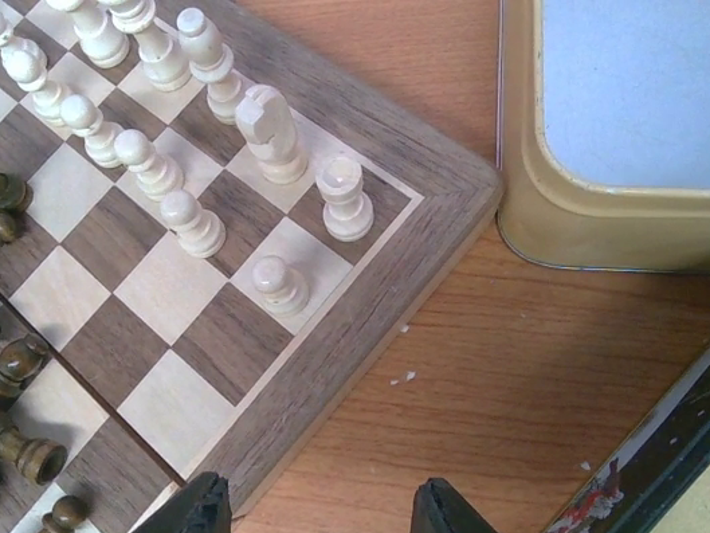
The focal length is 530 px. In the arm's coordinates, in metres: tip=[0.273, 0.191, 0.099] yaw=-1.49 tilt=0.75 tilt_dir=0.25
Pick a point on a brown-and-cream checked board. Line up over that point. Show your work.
Brown-and-cream checked board: at (172, 355)
Spot straight below the gripper: (369, 477)
Gap right in the picture ≈ -0.062 m
Gap up in the picture ≈ 0.040 m
Picture right, in the arm's axes = (cos(yaw), sin(yaw)) = (cos(-1.49), sin(-1.49)) = (0.081, -0.997)
Picture up, in the arm's axes = (-sin(yaw), cos(yaw)) = (0.997, 0.081)
Move = gap right × picture right + gap up × picture up = -0.062 × (0.081, -0.997) + 0.040 × (0.997, 0.081) = (0.035, 0.065) m
New position = tip + move = (0.273, 0.191) + (0.035, 0.065) = (0.308, 0.256) m
Length of the move = √(0.035² + 0.065²) = 0.074 m
Already lined up (within 0.02 m)? 0.074 ≥ 0.02, so no
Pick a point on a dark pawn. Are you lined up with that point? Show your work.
Dark pawn: at (7, 194)
Spot straight below the gripper: (369, 477)
Gap right in the picture ≈ -0.124 m
Gap up in the picture ≈ 0.099 m
Picture right, in the arm's axes = (cos(yaw), sin(yaw)) = (cos(-1.49), sin(-1.49)) = (0.081, -0.997)
Picture up, in the arm's axes = (-sin(yaw), cos(yaw)) = (0.997, 0.081)
Move = gap right × picture right + gap up × picture up = -0.124 × (0.081, -0.997) + 0.099 × (0.997, 0.081) = (0.089, 0.132) m
New position = tip + move = (0.273, 0.191) + (0.089, 0.132) = (0.362, 0.323) m
Length of the move = √(0.089² + 0.132²) = 0.159 m
Lined up (within 0.02 m)? 0.159 ≥ 0.02, so no
